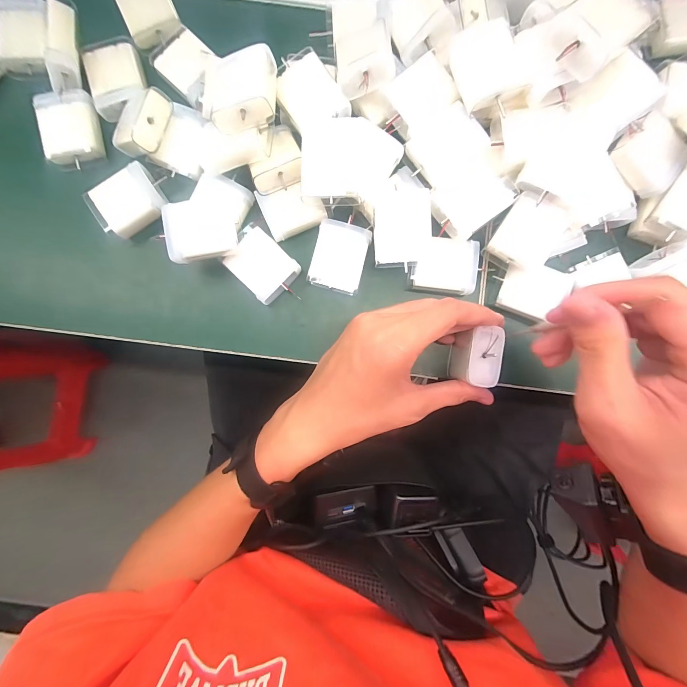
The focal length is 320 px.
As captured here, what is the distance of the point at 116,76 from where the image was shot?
0.254 meters

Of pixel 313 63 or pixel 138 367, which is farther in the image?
pixel 138 367

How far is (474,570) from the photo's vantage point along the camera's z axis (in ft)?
1.119

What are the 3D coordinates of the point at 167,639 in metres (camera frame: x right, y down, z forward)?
(-0.122, 0.205, 0.224)

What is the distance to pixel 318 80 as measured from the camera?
234mm

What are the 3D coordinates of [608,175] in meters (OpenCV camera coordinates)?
(0.194, -0.123, 0.236)

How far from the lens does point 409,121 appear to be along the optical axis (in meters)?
0.237

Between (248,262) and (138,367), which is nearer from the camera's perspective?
(248,262)

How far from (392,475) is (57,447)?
40.31 inches

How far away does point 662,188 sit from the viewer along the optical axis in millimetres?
242

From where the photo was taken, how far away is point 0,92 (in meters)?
0.273

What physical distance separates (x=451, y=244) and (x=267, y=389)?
272 mm

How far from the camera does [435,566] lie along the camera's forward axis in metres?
0.362

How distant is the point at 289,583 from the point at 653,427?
0.299m

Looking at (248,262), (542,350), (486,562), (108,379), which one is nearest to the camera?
(542,350)

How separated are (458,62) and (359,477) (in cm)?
41.3

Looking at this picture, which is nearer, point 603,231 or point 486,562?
point 603,231

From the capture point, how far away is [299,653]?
0.225 meters

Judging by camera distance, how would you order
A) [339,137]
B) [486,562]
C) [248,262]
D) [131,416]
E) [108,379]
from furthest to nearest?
[131,416] > [108,379] > [486,562] > [248,262] > [339,137]

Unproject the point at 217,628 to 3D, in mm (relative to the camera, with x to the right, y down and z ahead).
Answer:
(-93, 210, 239)

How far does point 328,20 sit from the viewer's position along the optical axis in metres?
0.257

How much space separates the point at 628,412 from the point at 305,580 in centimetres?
29.3

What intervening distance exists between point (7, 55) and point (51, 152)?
0.088m
